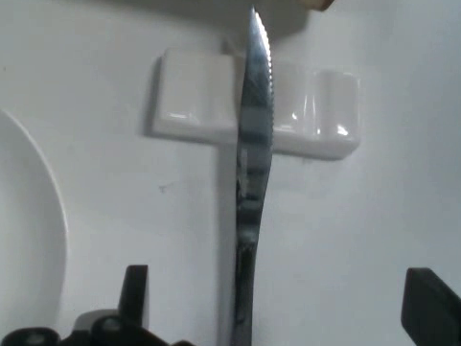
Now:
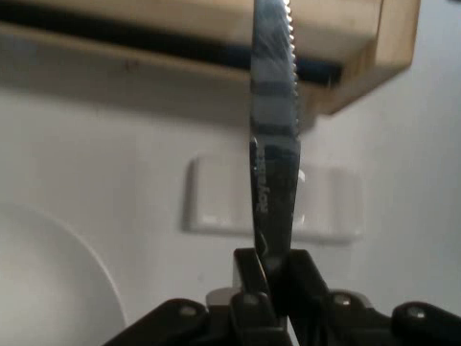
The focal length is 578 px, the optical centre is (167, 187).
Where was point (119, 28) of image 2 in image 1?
out of view
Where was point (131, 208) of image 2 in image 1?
[86, 106]
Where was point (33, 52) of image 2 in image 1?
out of view
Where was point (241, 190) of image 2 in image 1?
[214, 86]
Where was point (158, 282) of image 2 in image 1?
[113, 192]
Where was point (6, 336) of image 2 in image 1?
out of view
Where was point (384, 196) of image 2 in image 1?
[384, 109]
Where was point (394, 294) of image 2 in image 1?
[391, 221]
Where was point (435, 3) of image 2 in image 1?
out of view
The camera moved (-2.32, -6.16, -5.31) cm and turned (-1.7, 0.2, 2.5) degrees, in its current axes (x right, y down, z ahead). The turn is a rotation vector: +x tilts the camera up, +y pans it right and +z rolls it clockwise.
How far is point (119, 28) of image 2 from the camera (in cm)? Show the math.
Match in image 1: out of view, so can't triangulate
Estimated depth ≈ 28.7 cm
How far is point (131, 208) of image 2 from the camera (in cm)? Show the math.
Match in image 1: (86, 106)
Lens distortion: small
With the camera's turn undone = (86, 106) rotated by (1.7, -0.2, -2.5) degrees = (80, 92)
Shift in y = 92 - 208 = -116 px
Pixels from centre = 92 - 187 = -95 px
Depth = (focal length × move down - pixels from centre × move ahead) / shift = (578 × (-6.16) - (-95) × (-5.31)) / (-116) = (-3560.48 - 504.45) / (-116) = -4064.93 / (-116) = 35.0 cm
